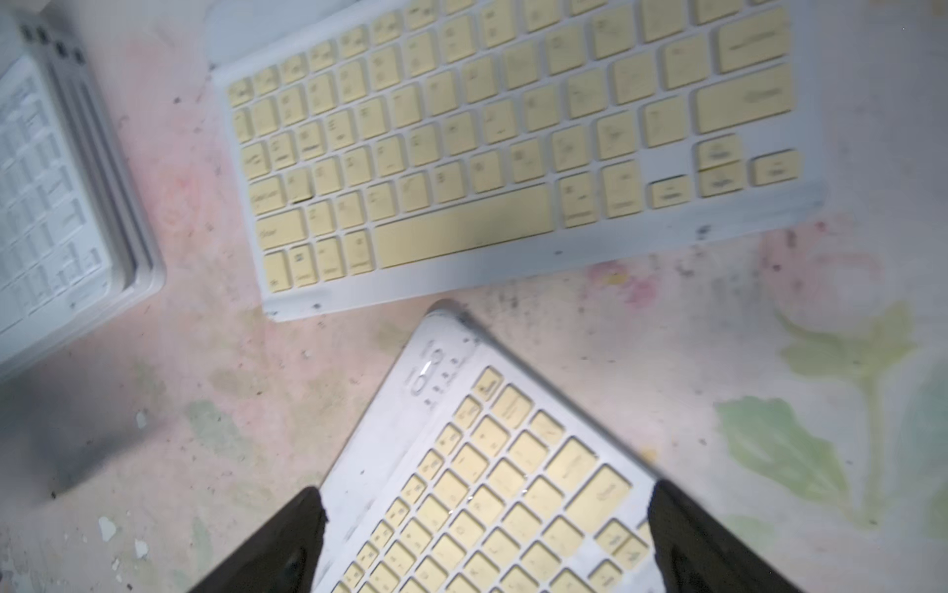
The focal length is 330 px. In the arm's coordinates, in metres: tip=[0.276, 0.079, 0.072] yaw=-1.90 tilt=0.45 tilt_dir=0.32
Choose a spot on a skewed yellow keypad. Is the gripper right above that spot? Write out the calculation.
Skewed yellow keypad: pixel (502, 462)
Going straight down, the gripper lands at: (518, 408)
Offset right in the image ≈ -0.007 m
Offset up in the image ≈ -0.027 m
Image right, in the arm's axes = (cos(yaw), sin(yaw)) = (cos(-1.90), sin(-1.90)) = (-0.323, -0.946)
Image up, in the arm's axes = (-sin(yaw), cos(yaw)) = (0.946, -0.323)
Move = offset right × image right + offset up × image up = -0.007 × (-0.323, -0.946) + (-0.027) × (0.946, -0.323) = (-0.023, 0.015) m
Target = tip + move = (0.276, 0.079) + (-0.023, 0.015) = (0.253, 0.094) m
Length of the move = √((-0.023)² + 0.015²) = 0.027 m
Lined up (within 0.02 m)? 0.027 ≥ 0.02, so no
